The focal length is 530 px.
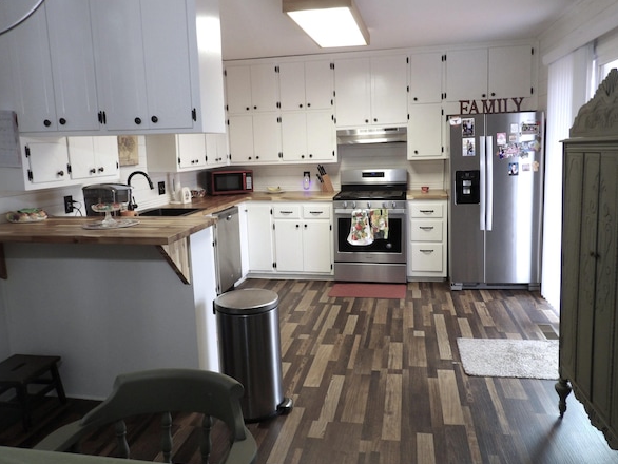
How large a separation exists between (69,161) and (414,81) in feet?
12.0

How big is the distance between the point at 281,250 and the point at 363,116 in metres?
1.73

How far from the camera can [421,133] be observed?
5.66 meters

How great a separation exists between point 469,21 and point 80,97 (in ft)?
10.6

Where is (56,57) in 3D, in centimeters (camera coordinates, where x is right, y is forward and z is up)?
(-140, 294, 97)

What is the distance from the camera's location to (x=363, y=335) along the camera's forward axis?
4135mm

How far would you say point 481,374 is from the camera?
3365mm

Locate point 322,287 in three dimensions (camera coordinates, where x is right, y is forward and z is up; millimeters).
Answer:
(140, 5574, -587)

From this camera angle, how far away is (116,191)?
3.34m

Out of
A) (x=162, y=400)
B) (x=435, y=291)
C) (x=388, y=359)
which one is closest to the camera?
(x=162, y=400)

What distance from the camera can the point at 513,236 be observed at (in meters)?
5.09

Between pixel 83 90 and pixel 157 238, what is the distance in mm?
1035

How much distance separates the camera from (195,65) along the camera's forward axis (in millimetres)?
2770

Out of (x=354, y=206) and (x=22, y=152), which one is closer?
(x=22, y=152)

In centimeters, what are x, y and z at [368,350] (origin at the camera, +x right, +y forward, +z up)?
(43, 383, -86)

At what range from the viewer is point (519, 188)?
4.99 metres

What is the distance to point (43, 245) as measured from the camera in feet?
10.00

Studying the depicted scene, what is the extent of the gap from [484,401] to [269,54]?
13.9 feet

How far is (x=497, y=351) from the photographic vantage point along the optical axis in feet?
12.2

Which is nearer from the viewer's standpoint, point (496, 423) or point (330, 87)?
point (496, 423)

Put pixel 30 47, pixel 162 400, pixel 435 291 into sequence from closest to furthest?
pixel 162 400
pixel 30 47
pixel 435 291

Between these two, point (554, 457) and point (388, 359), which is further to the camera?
point (388, 359)

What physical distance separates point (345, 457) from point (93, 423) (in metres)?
1.42
